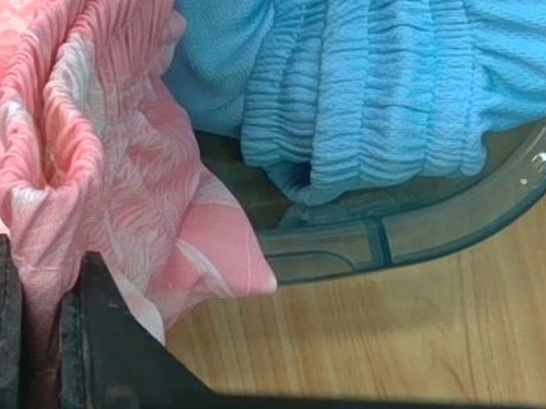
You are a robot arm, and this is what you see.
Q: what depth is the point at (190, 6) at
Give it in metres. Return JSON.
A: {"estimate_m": 0.311}
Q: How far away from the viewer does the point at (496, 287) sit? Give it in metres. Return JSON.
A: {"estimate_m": 0.362}
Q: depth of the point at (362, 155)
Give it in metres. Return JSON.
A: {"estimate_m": 0.270}
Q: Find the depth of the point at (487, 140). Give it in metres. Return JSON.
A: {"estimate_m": 0.276}
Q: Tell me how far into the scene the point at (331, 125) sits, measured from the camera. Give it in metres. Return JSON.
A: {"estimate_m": 0.270}
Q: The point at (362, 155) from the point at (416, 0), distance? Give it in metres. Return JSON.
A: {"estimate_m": 0.052}
